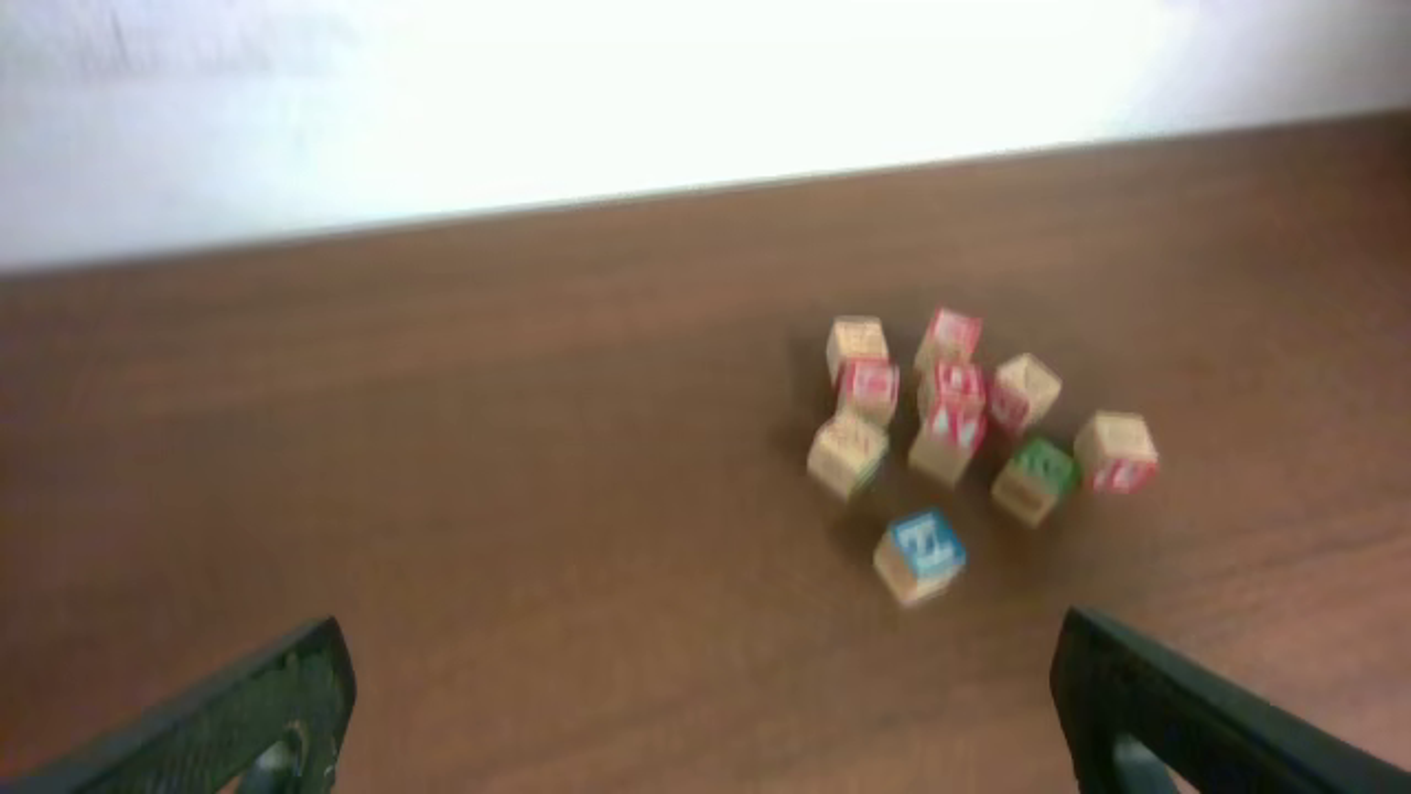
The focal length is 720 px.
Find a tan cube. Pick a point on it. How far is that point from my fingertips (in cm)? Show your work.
Where the fingertips would meet: at (701, 652), depth ≈ 9.5 cm
Tan cube: at (1114, 444), depth ≈ 41.2 cm
Ahead = object depth - fingertip depth = 41.2 - 9.5 = 31.7 cm
Right of the fingertips ≈ 23.6 cm
Down from the fingertips ≈ -0.7 cm
Straight-line distance = √(ahead² + right² + down²) = √(31.7² + 23.6² + (-0.7)²) = 39.5 cm
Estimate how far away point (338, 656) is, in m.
0.092
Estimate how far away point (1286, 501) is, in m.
0.440
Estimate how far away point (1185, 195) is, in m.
0.658
